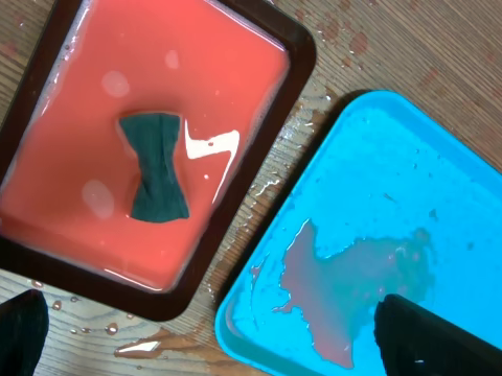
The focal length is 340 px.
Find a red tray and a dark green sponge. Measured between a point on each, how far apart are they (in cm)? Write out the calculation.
Red tray: pixel (1, 157), depth ≈ 25.4 cm
Dark green sponge: pixel (156, 166), depth ≈ 27.1 cm
Offset across the image ≈ 11.4 cm
Depth offset = 27.1 - 25.4 = 1.7 cm
Straight-line distance = sqrt(offset across the image^2 + depth offset^2) = sqrt(11.4^2 + 1.7^2) = 11.5 cm
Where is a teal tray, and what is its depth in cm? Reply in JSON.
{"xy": [462, 157], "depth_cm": 34.7}
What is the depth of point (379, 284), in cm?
37.1
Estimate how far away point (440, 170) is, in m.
0.355
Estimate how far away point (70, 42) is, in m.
0.261
